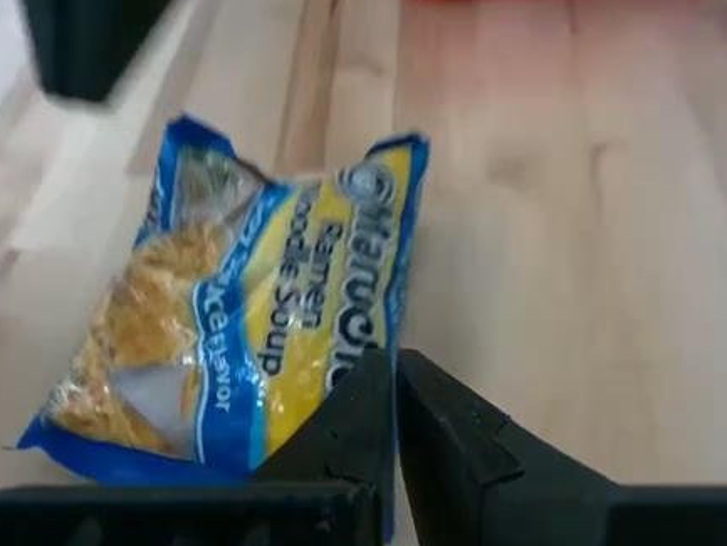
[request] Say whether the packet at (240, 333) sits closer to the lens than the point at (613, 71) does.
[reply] yep
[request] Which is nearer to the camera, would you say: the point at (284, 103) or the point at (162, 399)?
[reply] The point at (162, 399), I think.
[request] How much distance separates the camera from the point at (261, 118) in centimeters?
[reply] Roughly 27.5 centimeters.
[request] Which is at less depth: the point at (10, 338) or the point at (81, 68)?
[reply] Going with the point at (81, 68).
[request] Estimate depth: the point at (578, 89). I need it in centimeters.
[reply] 26.5 centimeters or so.
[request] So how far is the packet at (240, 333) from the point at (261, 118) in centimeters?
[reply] The distance is about 14.7 centimeters.
